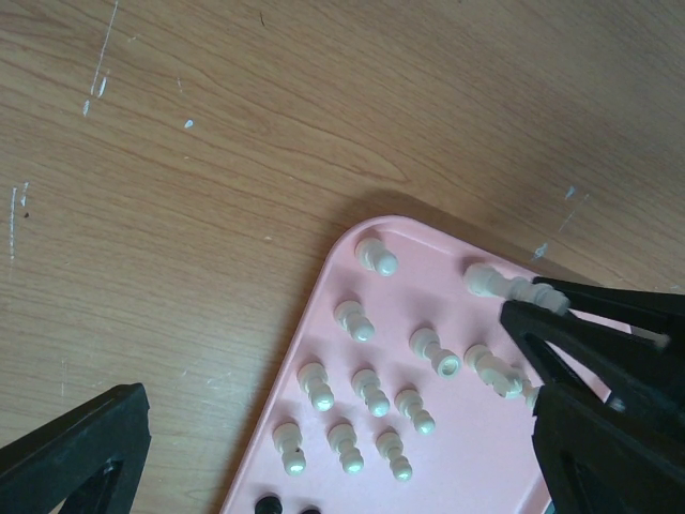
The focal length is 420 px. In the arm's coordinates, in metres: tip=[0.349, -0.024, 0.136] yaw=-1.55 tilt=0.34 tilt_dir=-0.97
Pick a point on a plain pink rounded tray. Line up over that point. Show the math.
Plain pink rounded tray: pixel (476, 465)
Going straight down, the gripper lands at: (271, 270)
Gap right in the image ≈ 0.130 m
Gap up in the image ≈ -0.147 m
Image right, in the arm's axes = (cos(yaw), sin(yaw)) = (cos(-1.55), sin(-1.55)) = (0.021, -1.000)
Image up, in the arm's axes = (-sin(yaw), cos(yaw)) = (1.000, 0.021)
Move = gap right * image right + gap up * image up = 0.130 * (0.021, -1.000) + (-0.147) * (1.000, 0.021) = (-0.144, -0.133) m
Goal = tip + move = (0.349, -0.024) + (-0.144, -0.133) = (0.205, -0.157) m
Length of the move = sqrt((-0.144)^2 + (-0.133)^2) = 0.196 m
Lined up before moving (within 0.02 m)? 0.196 >= 0.02, so no
